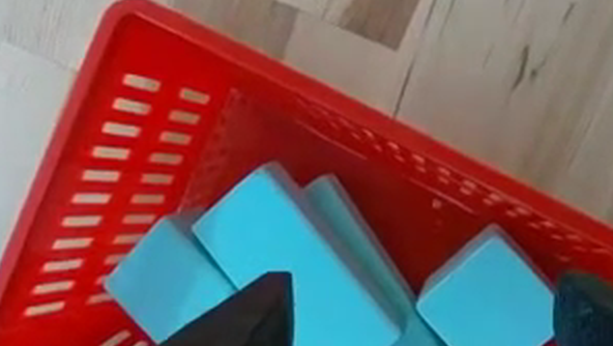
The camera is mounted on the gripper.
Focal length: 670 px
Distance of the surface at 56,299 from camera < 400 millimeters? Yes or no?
yes

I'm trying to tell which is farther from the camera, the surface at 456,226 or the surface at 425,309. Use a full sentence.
Between the surface at 456,226 and the surface at 425,309, the object deeper in the scene is the surface at 456,226.

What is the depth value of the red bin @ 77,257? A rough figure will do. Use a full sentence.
The distance from the camera to the red bin @ 77,257 is 197 millimeters.

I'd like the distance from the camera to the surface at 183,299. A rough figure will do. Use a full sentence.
The distance between the lens and the surface at 183,299 is 192 millimeters.

